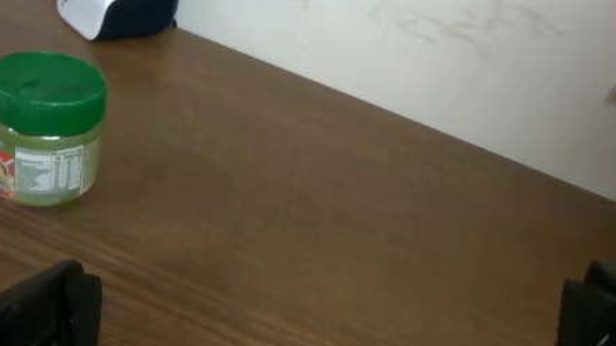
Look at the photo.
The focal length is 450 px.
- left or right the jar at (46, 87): left
